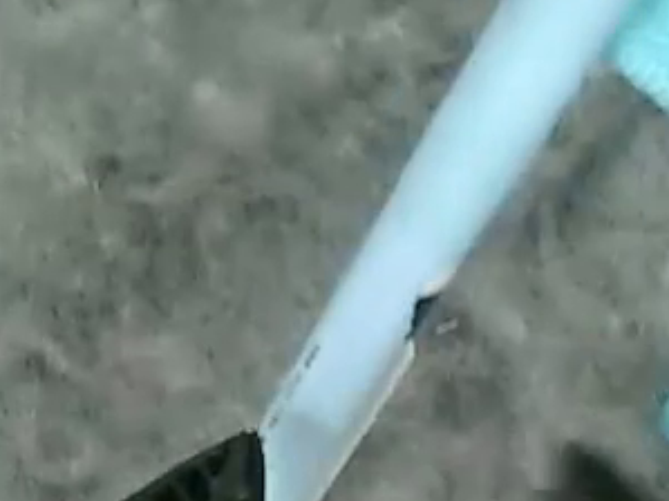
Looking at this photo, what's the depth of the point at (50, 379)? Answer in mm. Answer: 168 millimeters.
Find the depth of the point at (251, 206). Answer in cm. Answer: 16 centimeters.
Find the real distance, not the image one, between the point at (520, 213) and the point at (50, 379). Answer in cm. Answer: 8 centimeters.
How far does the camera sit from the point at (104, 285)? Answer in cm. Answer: 17 centimeters.
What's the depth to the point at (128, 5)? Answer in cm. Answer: 16 centimeters.
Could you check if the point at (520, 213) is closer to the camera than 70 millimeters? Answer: No.
